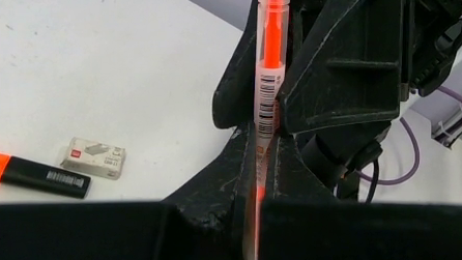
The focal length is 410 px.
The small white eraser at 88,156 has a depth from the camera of 41.0 centimeters.
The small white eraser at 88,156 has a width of 3.3 centimeters.
